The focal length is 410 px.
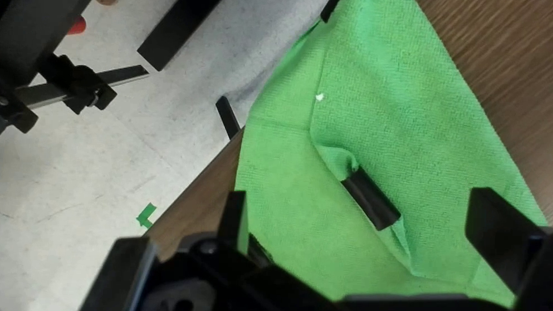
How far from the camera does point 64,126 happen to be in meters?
1.11

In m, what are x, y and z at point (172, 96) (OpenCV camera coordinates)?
(-0.259, -0.147, 1.033)

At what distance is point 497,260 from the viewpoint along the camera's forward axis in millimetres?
138

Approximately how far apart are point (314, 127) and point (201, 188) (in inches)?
4.11

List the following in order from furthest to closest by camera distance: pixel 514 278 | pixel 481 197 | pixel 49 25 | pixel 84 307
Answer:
1. pixel 49 25
2. pixel 481 197
3. pixel 514 278
4. pixel 84 307

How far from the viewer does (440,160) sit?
0.29 metres

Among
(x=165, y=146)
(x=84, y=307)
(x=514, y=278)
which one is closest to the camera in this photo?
(x=84, y=307)

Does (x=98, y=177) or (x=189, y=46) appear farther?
(x=98, y=177)

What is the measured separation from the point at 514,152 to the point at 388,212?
0.320 ft

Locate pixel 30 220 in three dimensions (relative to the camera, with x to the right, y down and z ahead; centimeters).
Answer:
(-71.4, 19.1, 121.1)

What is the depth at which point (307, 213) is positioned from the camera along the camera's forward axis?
31.8cm

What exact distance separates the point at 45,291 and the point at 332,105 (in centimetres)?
133.1

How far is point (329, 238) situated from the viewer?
321 mm

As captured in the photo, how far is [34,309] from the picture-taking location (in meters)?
1.31

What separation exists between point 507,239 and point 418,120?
158mm

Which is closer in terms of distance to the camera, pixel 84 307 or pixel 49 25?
pixel 84 307

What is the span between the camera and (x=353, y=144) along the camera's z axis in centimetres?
29.3

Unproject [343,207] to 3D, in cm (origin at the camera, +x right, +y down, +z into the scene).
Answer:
(5.2, 4.0, 31.2)

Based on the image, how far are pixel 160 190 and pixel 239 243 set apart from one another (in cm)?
103.9

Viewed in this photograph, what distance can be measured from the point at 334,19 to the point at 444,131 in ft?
0.35

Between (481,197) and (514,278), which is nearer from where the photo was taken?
(514,278)

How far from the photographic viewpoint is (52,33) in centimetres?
29.5

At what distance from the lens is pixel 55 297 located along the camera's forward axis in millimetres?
1287
